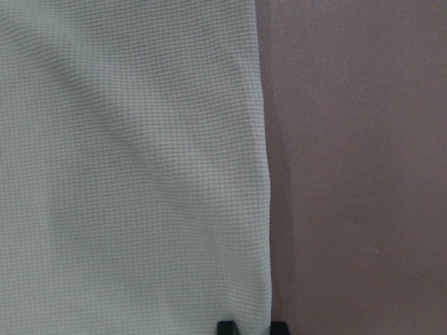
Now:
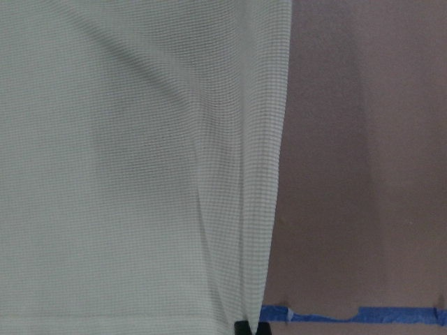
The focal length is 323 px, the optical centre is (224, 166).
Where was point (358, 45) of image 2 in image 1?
[312, 20]
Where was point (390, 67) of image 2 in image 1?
[351, 50]
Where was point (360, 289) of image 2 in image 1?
out of view
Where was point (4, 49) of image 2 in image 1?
out of view
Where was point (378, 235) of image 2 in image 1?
[336, 267]
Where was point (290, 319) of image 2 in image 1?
out of view
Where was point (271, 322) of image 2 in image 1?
out of view
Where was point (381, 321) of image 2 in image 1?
out of view
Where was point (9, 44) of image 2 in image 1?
out of view
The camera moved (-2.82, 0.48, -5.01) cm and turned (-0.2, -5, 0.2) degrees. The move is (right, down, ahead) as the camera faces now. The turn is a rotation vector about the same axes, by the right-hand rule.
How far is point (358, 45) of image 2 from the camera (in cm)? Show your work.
Match in image 1: (312, 20)
Lens distortion: small
Corrected for the turn = (312, 20) rotated by (0.2, 5, -0.2) degrees = (343, 14)
Shift in y = 14 − 45 = -31 px
Pixels from centre = 14 − 166 = -152 px
Depth = (focal length × move down − pixels from centre × move ahead) / shift = (323 × 0.48 − (-152) × (-5.01)) / (-31) = (155.04 − 761.52) / (-31) = -606.48 / (-31) = 19.6 cm
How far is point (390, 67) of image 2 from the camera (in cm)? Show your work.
Match in image 1: (351, 50)
Lens distortion: small
Corrected for the turn = (351, 50) rotated by (0.2, 5, -0.2) degrees = (385, 44)
Shift in y = 44 − 67 = -23 px
Pixels from centre = 44 − 166 = -122 px
Depth = (focal length × move down − pixels from centre × move ahead) / shift = (323 × 0.48 − (-122) × (-5.01)) / (-23) = (155.04 − 611.22) / (-23) = -456.18 / (-23) = 19.8 cm
